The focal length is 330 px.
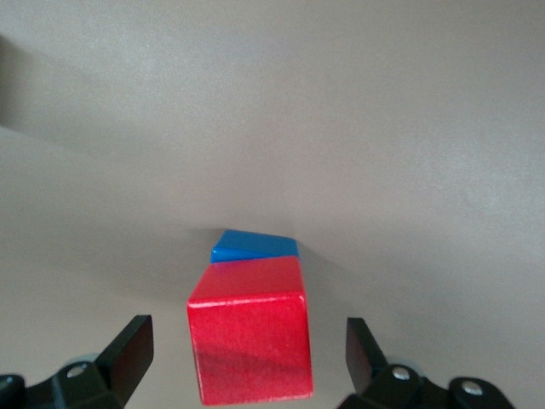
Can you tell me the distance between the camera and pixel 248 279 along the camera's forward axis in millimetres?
155

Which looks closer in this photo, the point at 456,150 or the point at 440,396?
the point at 440,396

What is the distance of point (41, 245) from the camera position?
230 mm

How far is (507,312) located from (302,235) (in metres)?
0.161

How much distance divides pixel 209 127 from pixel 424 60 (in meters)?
0.146

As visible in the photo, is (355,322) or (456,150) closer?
(355,322)

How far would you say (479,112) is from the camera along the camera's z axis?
0.217m

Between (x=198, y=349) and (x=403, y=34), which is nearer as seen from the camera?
(x=198, y=349)

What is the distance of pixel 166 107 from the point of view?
21.6cm

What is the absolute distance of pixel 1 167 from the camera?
0.222 m

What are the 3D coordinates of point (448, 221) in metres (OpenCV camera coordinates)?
(0.121, 0.011, 0.228)

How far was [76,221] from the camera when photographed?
0.228 metres

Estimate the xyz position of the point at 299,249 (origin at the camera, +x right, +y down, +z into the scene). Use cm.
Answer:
(1.7, 3.0, 23.1)

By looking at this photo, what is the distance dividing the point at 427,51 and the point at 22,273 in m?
0.316

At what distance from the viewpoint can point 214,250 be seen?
0.184 meters

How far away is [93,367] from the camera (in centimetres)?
10.9

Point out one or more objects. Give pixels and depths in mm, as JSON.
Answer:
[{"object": "red block", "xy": [248, 341], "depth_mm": 137}, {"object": "blue block", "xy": [255, 245], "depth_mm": 198}]

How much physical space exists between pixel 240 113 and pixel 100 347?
0.199m
